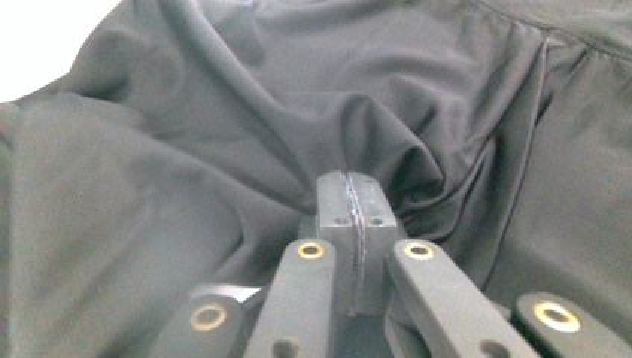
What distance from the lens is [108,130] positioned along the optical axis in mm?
149

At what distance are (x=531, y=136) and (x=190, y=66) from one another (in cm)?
17.1

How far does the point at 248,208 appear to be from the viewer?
114mm

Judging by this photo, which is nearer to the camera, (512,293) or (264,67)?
(512,293)

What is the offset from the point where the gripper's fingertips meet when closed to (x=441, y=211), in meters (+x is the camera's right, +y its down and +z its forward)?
(0.036, 0.005, 0.001)

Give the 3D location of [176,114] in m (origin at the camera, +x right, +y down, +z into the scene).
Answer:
(-0.068, -0.031, 0.157)

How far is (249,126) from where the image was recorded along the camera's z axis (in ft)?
0.479

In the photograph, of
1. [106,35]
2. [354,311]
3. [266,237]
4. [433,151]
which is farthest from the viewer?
[106,35]

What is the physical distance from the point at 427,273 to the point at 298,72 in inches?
5.39

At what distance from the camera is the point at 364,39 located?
0.601 ft

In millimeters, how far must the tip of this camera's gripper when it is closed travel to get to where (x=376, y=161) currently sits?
26

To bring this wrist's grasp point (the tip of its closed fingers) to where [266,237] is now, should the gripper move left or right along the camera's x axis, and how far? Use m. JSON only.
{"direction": "left", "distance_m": 0.025}

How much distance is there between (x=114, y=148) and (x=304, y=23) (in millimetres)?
123

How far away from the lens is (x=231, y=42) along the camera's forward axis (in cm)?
17.9

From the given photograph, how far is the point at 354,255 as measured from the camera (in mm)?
79

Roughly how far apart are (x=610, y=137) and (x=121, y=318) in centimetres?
20.8

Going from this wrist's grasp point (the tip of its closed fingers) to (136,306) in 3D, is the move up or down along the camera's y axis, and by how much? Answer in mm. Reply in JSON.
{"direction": "down", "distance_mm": 31}

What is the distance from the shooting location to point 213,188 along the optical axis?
123mm

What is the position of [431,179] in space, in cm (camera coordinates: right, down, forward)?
(4.3, 0.0, 12.0)

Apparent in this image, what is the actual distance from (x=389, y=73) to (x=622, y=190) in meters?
0.113

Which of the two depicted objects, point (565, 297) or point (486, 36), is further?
point (486, 36)

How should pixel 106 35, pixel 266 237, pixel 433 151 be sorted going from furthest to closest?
pixel 106 35 > pixel 433 151 > pixel 266 237

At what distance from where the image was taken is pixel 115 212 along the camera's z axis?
0.386 feet

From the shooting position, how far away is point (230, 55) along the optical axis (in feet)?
0.546

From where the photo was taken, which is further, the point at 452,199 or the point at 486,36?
the point at 486,36

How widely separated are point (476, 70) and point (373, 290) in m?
0.142

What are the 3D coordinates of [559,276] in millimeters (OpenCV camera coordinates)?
(89, 36, 117)
